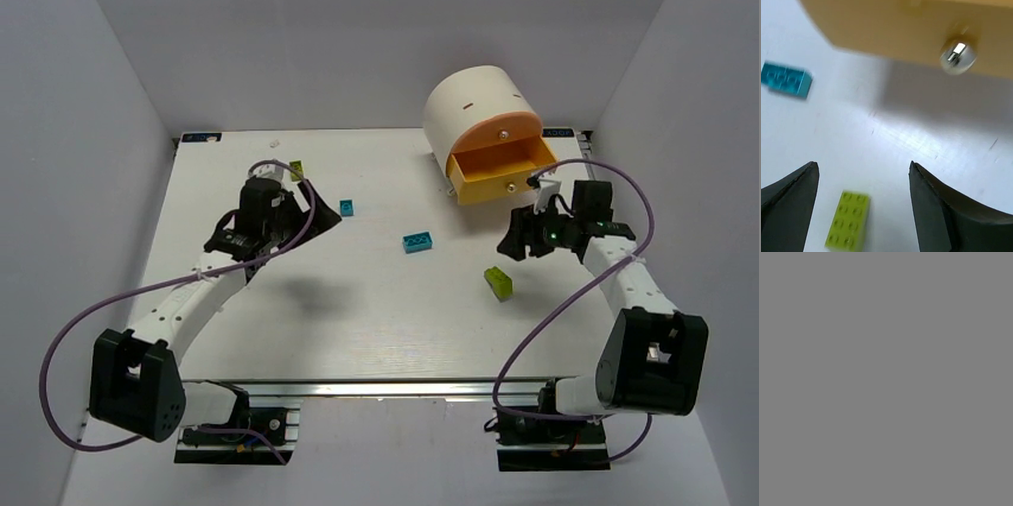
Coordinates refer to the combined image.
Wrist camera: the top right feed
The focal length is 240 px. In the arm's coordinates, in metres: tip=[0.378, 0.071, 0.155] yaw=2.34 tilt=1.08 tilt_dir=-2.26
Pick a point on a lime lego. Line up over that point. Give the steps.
Lime lego: pixel (848, 223)
Where the gripper would land: (891, 176)
Gap right in the picture ≈ -0.041 m
Gap up in the picture ≈ -0.051 m
Picture right, in the arm's axes = (cos(yaw), sin(yaw)) = (cos(2.34), sin(2.34)) = (-0.696, 0.718)
Picture up, in the arm's axes = (-sin(yaw), cos(yaw)) = (-0.718, -0.696)
Move = gap right * picture right + gap up * picture up = -0.041 * (-0.696, 0.718) + (-0.051) * (-0.718, -0.696) = (0.065, 0.006) m
Goal = tip + move = (0.378, 0.071) + (0.065, 0.006) = (0.443, 0.077) m
Length of the move = sqrt(0.065^2 + 0.006^2) = 0.065 m
Already lined up (within 0.02 m)? 0.065 >= 0.02, so no
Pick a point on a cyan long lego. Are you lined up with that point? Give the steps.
Cyan long lego: pixel (786, 79)
Where the gripper would land: (891, 176)
Gap right in the picture ≈ -0.134 m
Gap up in the picture ≈ 0.123 m
Picture right, in the arm's axes = (cos(yaw), sin(yaw)) = (cos(2.34), sin(2.34)) = (-0.696, 0.718)
Picture up, in the arm's axes = (-sin(yaw), cos(yaw)) = (-0.718, -0.696)
Move = gap right * picture right + gap up * picture up = -0.134 * (-0.696, 0.718) + 0.123 * (-0.718, -0.696) = (0.005, -0.182) m
Goal = tip + move = (0.378, 0.071) + (0.005, -0.182) = (0.383, -0.111) m
Length of the move = sqrt(0.005^2 + (-0.182)^2) = 0.182 m
Lined up (within 0.02 m)? 0.182 >= 0.02, so no
